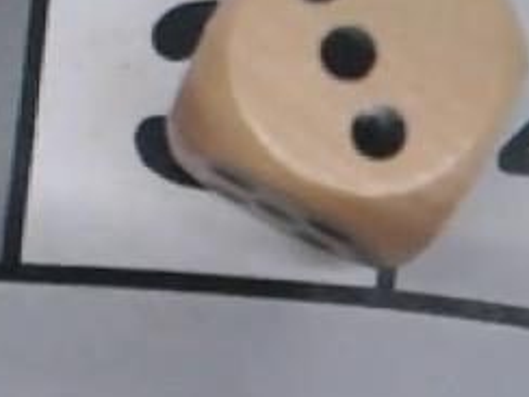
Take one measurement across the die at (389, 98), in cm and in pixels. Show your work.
True size ~ 3.0 cm
Opposite edges: (217, 5), (488, 151)
Size in the image = sqrt((488 - 217)**2 + (151 - 5)**2) = 308 px
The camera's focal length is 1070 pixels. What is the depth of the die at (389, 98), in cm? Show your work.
Depth = focal length * true size / size in the image = 1070 * 3.0 / 308 = 10.4 cm
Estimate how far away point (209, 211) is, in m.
0.130
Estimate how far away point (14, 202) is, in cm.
12.9
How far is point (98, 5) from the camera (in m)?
0.131
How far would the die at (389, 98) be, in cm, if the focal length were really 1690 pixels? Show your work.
Depth = focal length * true size / size in the image = 1690 * 3.0 / 308 = 16.5 cm
